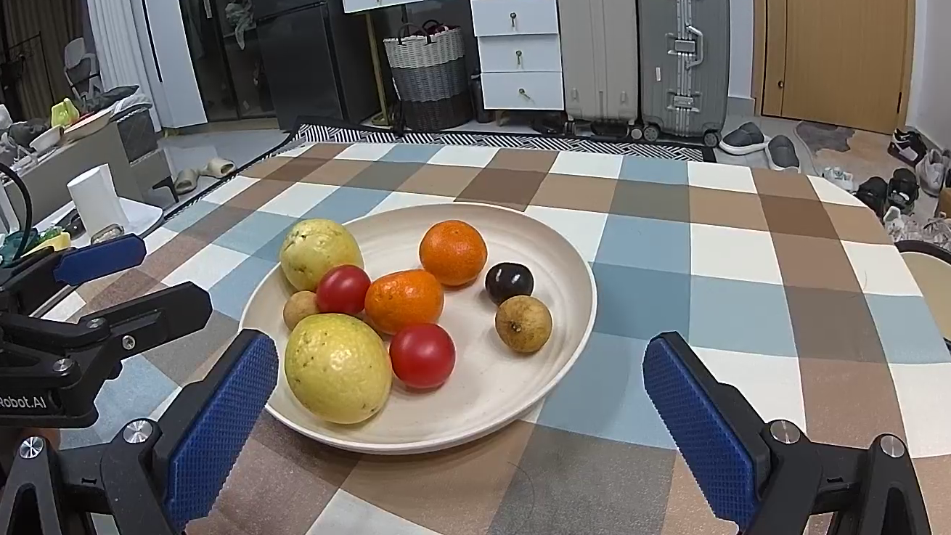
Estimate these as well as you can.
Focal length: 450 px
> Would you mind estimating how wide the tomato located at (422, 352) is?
About 3.1 centimeters
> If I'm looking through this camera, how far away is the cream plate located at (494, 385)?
About 21.2 centimeters
